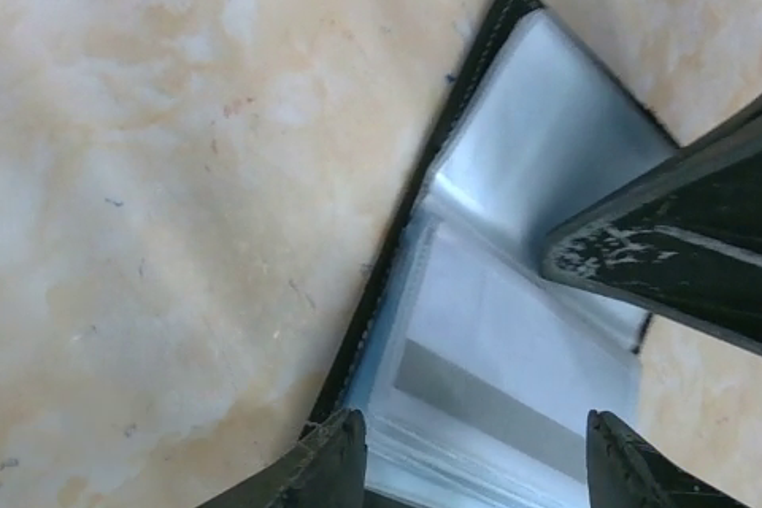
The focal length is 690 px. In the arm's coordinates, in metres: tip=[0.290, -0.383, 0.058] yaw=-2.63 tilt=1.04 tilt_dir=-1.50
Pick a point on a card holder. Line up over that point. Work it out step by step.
Card holder: pixel (457, 340)
Spot straight below the gripper: (428, 422)
Offset right in the picture ≈ 0.011 m
Offset up in the picture ≈ 0.019 m
Picture right, in the arm's axes = (cos(yaw), sin(yaw)) = (cos(-2.63), sin(-2.63)) = (-0.872, -0.490)
Picture up, in the arm's axes = (-sin(yaw), cos(yaw)) = (0.490, -0.872)
Move = offset right × picture right + offset up × picture up = 0.011 × (-0.872, -0.490) + 0.019 × (0.490, -0.872) = (0.000, -0.022) m
Target = tip + move = (0.290, -0.383) + (0.000, -0.022) = (0.290, -0.405) m
Length of the move = √(0.000² + (-0.022)²) = 0.022 m
Lined up before moving (within 0.02 m)? 0.022 ≥ 0.02, so no
